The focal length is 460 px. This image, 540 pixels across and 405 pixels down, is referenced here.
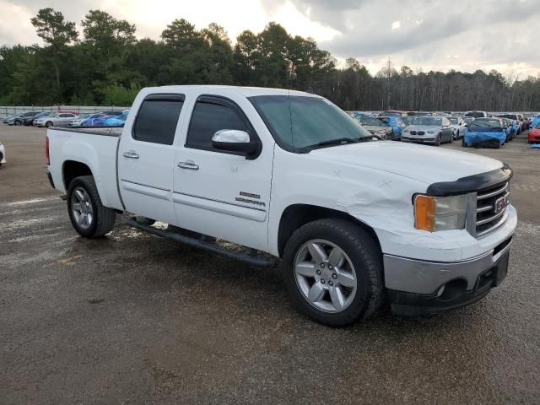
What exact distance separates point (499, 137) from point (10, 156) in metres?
21.5

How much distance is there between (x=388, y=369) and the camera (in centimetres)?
307

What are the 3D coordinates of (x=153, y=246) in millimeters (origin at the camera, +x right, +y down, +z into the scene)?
(-1478, 564, 5855)

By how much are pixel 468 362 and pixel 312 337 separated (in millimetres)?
1096

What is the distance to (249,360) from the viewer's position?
10.4ft

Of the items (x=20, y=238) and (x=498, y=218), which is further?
(x=20, y=238)

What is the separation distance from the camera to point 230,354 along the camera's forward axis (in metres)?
3.24

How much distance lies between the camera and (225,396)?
2.78 meters

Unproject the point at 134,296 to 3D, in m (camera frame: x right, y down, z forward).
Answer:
(-1.25, 0.87, 4.23)

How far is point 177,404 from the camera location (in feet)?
8.84

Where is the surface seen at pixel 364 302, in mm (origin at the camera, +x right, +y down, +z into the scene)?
(685, 728, 3344)

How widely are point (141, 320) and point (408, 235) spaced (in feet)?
7.27

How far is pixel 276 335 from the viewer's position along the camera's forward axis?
3.52m

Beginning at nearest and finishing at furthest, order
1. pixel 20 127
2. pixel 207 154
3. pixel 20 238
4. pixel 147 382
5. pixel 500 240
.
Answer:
pixel 147 382
pixel 500 240
pixel 207 154
pixel 20 238
pixel 20 127

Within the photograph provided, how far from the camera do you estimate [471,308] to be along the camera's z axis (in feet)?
13.2

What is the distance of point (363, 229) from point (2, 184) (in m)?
9.93

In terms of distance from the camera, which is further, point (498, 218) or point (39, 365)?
point (498, 218)

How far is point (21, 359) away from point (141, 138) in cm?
255

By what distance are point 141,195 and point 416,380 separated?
332 centimetres

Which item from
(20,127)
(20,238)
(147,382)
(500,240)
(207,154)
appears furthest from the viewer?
(20,127)

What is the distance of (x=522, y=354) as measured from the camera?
10.7 ft

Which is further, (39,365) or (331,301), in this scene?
(331,301)

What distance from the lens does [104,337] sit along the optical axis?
3461 millimetres
